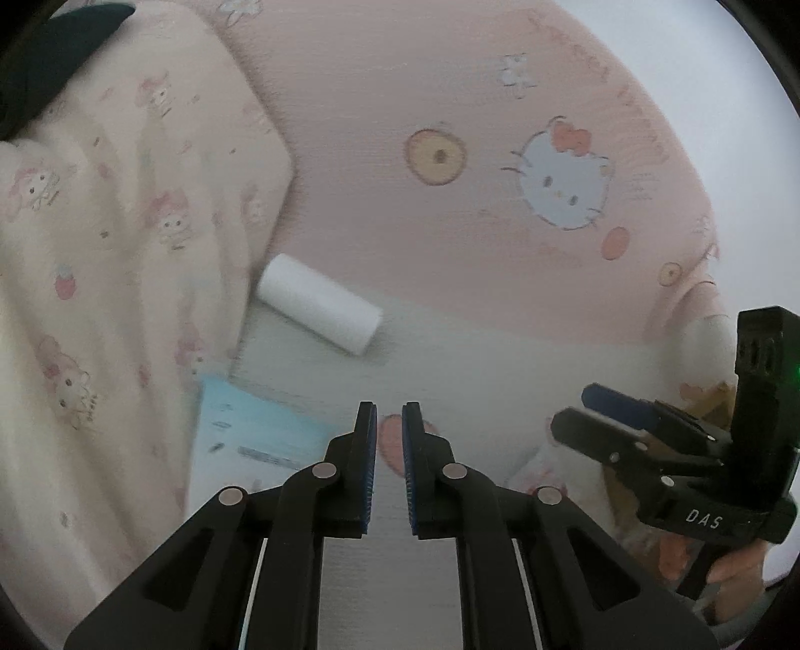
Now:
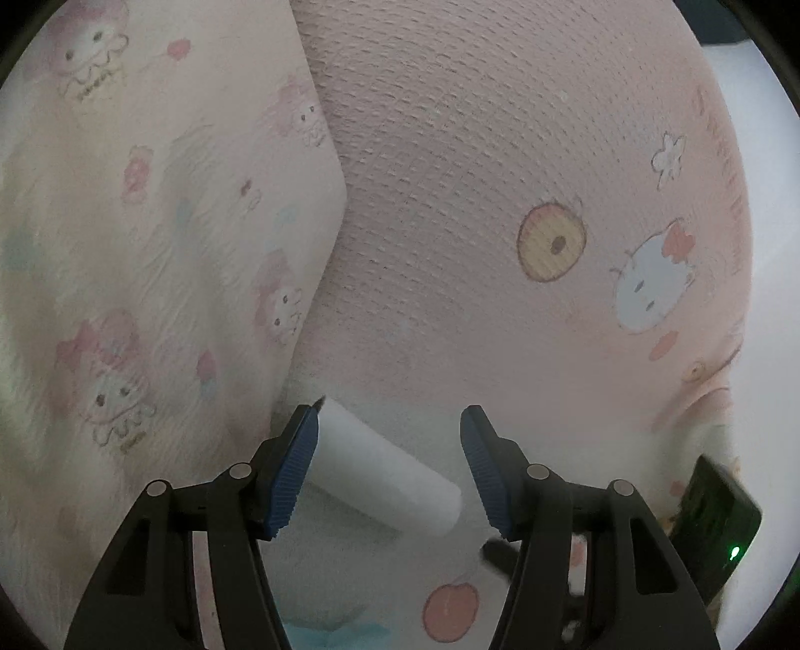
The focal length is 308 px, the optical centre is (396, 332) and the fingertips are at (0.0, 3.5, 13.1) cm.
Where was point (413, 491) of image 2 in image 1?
[340, 308]
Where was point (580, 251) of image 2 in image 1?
[462, 158]
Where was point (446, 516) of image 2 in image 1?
[366, 330]
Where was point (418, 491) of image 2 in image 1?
[343, 309]
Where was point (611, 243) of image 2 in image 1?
[492, 148]
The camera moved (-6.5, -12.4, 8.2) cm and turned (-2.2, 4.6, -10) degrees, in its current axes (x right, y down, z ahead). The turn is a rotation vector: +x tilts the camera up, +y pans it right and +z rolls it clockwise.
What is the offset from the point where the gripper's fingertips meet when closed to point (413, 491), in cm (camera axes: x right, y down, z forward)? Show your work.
Match in image 1: (340, 308)
Lens distortion: too large to triangulate
Depth by eye ≈ 14.8 cm
Right of the camera ≈ 0.9 cm
Down from the camera ≈ 8.5 cm
Offset = (right, down, depth) - fingertips = (0.9, 8.5, 14.8) - (0.0, 3.5, 13.1) = (0.9, 5.0, 1.7) cm
Is that point where the fingertips would close? no
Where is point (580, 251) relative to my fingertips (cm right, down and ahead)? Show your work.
Match in image 1: (462, 158)
Lens distortion: too large to triangulate
Depth by eye ≈ 21.0 cm
Right of the camera ≈ 14.8 cm
Down from the camera ≈ -6.5 cm
Offset = (right, down, depth) - fingertips = (14.8, -6.5, 21.0) - (0.0, 3.5, 13.1) = (14.8, -10.0, 7.9) cm
Is that point where the fingertips would close? no
